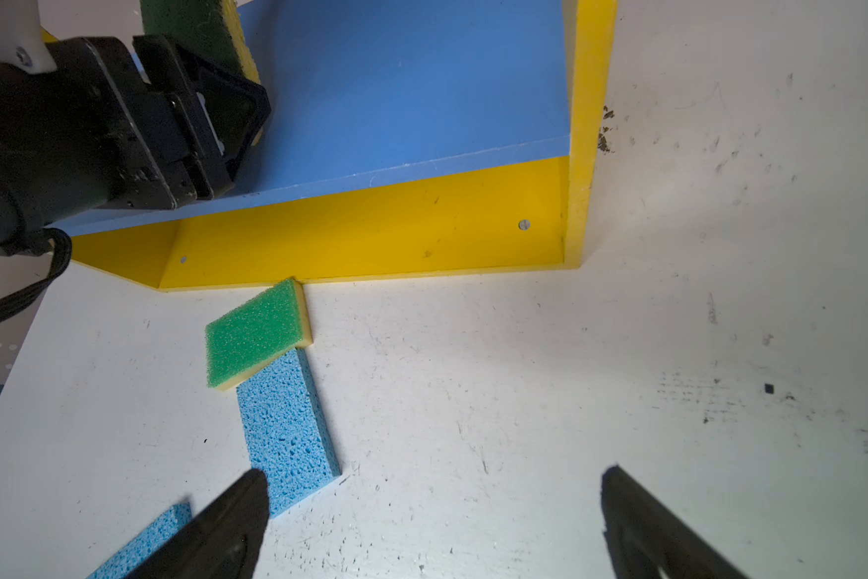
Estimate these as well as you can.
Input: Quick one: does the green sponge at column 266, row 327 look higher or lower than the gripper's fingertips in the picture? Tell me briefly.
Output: In the picture, the green sponge at column 266, row 327 appears higher than the gripper's fingertips.
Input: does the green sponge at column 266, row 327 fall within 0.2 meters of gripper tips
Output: No
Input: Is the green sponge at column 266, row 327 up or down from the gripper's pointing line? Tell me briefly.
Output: You'd move down.
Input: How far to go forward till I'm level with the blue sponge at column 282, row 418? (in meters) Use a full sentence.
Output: In the gripper's forward direction, the gap from the tips to the blue sponge at column 282, row 418 measures 0.164 meters.
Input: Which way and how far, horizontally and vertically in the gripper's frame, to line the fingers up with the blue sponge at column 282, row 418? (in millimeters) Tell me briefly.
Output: Shift 136 millimeters left and 145 millimeters down.
